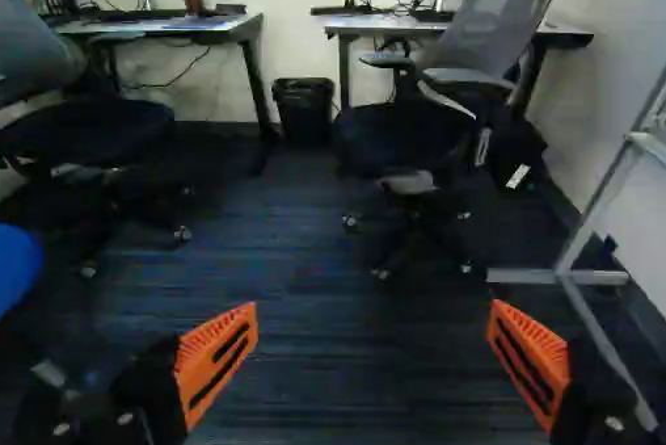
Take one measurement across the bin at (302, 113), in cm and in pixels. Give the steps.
Actual span ≈ 42.5 cm
Opposite edges: (302, 78), (302, 147)
Span in the image = 147 − 78 = 69 px
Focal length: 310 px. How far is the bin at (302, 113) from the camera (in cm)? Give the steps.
Distance from the camera = focal length × actual span / span in the image = 310 × 42.5 / 69 = 190.9 cm
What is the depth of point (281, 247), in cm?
142.5
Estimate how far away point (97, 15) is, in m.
1.717
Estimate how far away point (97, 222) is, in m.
1.455
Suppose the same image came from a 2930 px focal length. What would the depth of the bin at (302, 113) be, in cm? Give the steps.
Distance from the camera = focal length × actual span / span in the image = 2930 × 42.5 / 69 = 1804.7 cm
